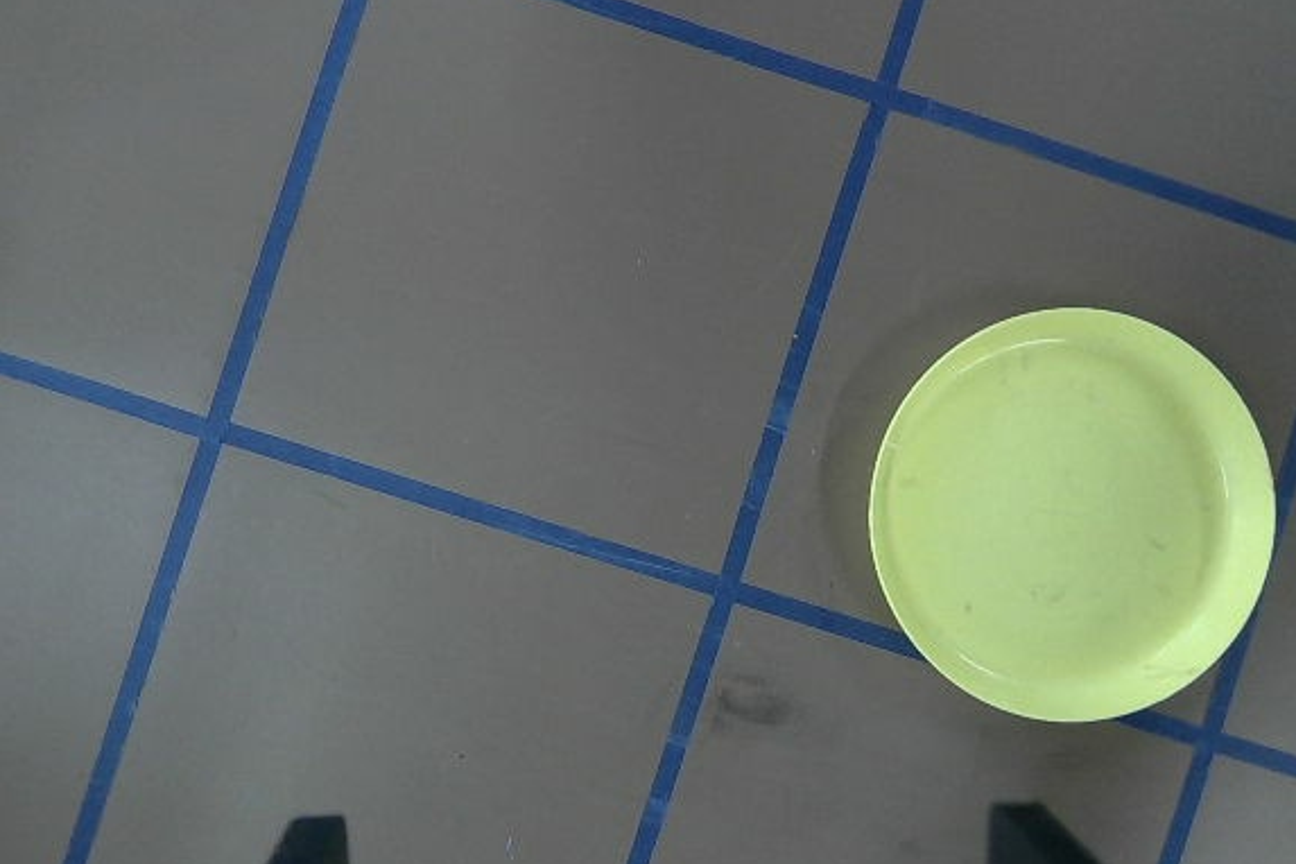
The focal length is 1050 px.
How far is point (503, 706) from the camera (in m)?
0.477
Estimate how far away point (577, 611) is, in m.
0.477
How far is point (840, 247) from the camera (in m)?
0.479
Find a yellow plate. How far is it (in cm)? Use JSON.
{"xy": [1070, 505], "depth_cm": 47.9}
